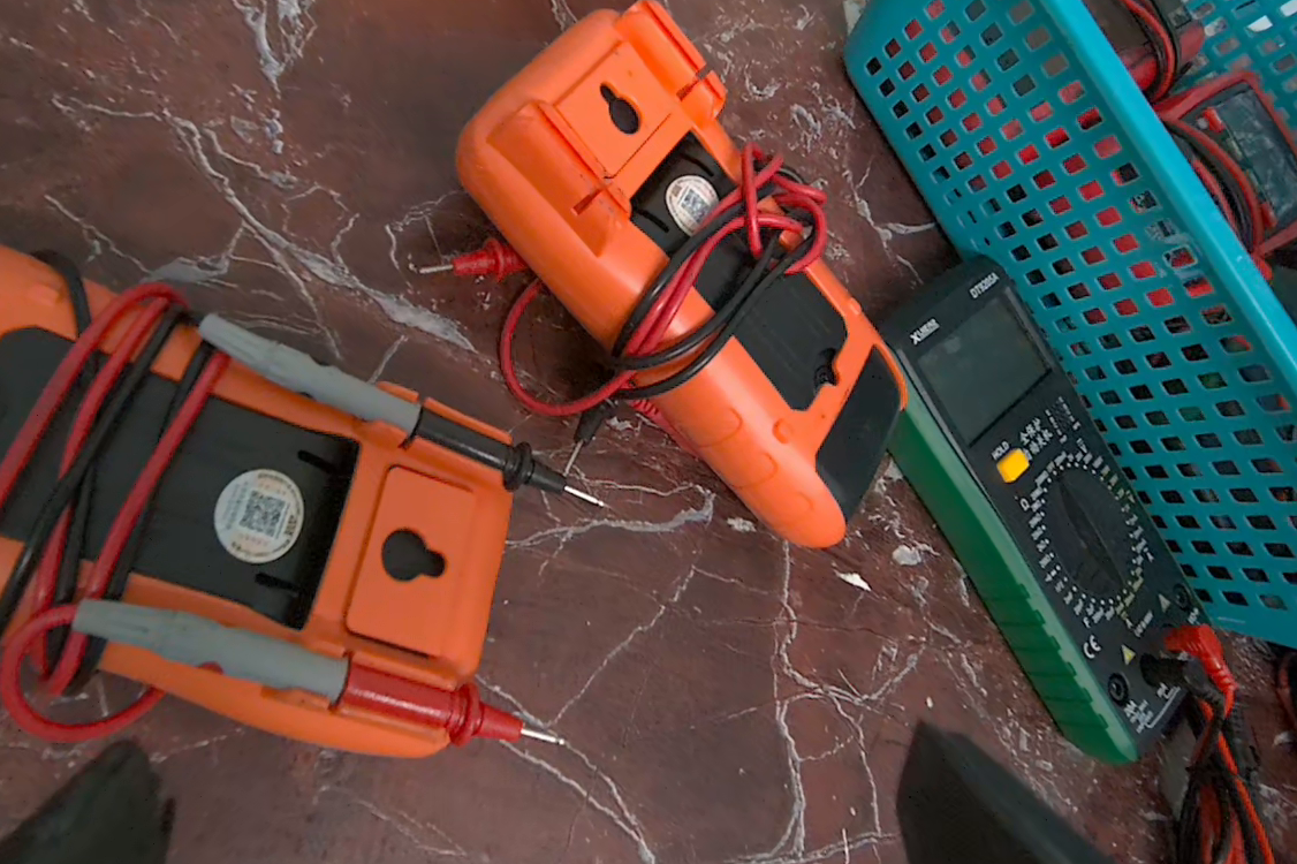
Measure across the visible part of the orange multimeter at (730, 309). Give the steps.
Physical size: about 16.5 cm
Endpoints: (535, 60), (867, 485)
Size in pixels = sqrt((867 - 535)^2 + (485 - 60)^2) = 539 px
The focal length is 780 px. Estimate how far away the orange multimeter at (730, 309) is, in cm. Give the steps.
Depth = focal length * physical size / size in pixels = 780 * 16.5 / 539 = 23.9 cm
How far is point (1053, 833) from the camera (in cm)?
7.3
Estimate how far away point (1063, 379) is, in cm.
31.6
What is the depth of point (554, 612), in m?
0.241
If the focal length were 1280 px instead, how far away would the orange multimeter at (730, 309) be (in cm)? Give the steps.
Depth = focal length * physical size / size in pixels = 1280 * 16.5 / 539 = 39.2 cm
